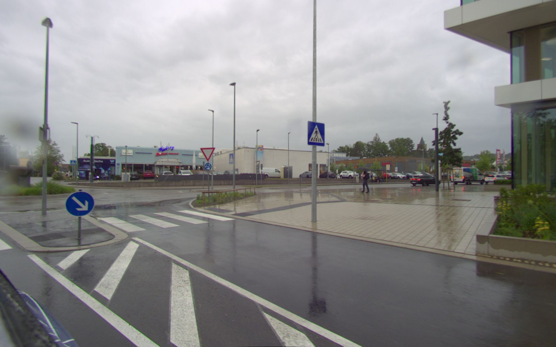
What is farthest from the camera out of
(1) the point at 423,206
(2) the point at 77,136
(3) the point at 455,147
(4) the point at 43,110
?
(2) the point at 77,136

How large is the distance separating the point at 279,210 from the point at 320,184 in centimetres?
3289

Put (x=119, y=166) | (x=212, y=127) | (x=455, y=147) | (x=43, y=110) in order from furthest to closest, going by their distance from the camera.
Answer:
1. (x=119, y=166)
2. (x=212, y=127)
3. (x=455, y=147)
4. (x=43, y=110)

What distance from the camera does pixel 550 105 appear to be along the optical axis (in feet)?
51.6

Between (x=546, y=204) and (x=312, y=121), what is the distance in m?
6.58

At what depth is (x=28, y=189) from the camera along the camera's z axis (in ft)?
67.1

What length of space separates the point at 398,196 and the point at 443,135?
47.6 feet

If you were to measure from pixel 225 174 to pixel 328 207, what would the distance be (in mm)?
33083

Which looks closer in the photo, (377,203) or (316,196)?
(377,203)

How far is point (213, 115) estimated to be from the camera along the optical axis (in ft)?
100

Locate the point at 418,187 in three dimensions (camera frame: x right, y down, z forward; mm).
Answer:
(19470, 1914, 38775)

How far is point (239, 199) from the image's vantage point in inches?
714

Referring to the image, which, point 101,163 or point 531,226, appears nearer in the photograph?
point 531,226

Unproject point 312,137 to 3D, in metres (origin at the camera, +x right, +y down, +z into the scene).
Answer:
(1.21, -1.07, 9.01)

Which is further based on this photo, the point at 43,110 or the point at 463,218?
the point at 43,110

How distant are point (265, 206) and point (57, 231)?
7.65 m

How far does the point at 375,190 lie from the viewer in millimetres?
55835

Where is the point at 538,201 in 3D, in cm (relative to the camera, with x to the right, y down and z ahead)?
(729, 79, 796)

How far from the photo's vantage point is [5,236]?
7.17 metres

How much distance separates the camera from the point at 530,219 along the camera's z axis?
22.2 feet

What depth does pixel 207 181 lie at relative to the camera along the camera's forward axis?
1650 inches

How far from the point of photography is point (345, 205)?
1194cm

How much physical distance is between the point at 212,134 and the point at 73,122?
21985 mm
